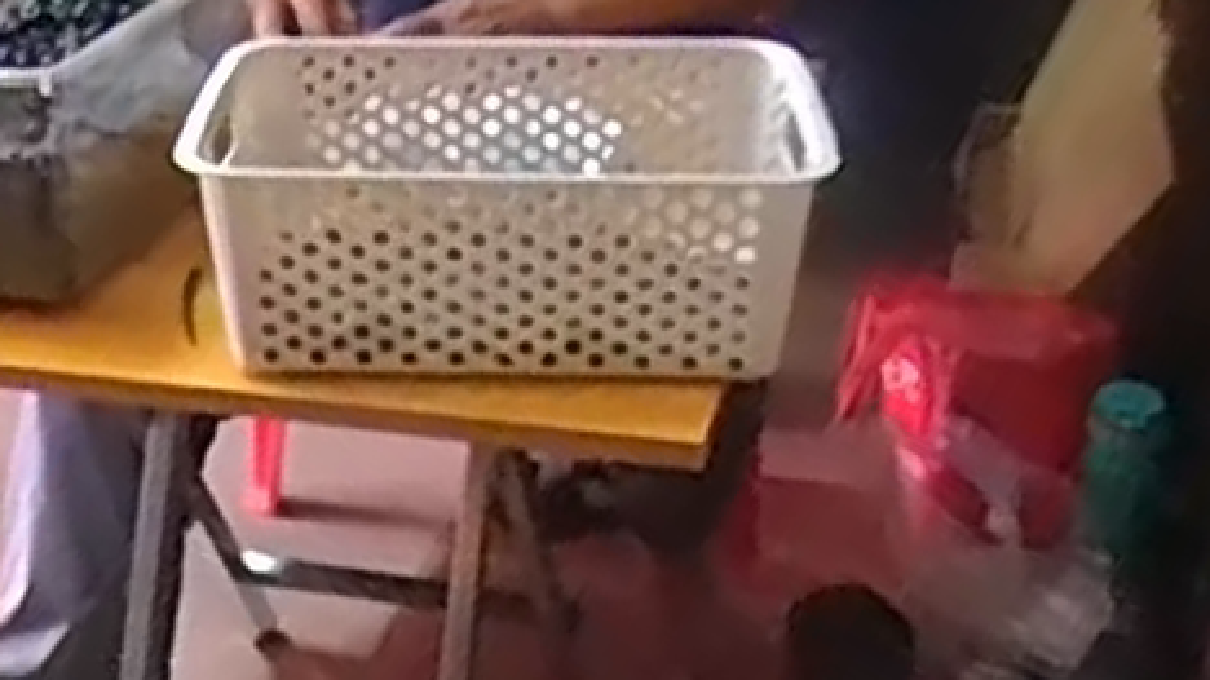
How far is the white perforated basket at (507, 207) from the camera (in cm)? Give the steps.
Edge pixels: (173, 157), (841, 157)
Real span ≈ 34.0 cm
Span in pixels = 841 − 173 = 668 px
Focal length ≈ 1840 px
Distance = focal length × real span / span in pixels = 1840 × 34.0 / 668 = 93.7 cm
